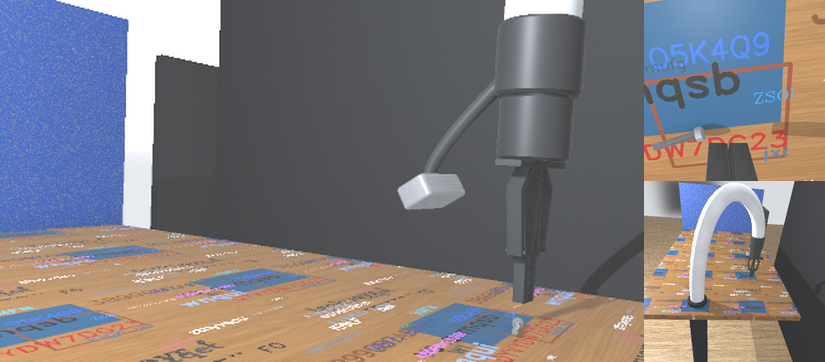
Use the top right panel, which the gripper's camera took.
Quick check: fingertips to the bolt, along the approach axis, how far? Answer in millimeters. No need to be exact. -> about 15 millimetres
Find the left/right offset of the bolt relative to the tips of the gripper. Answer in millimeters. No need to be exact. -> left 30 millimetres
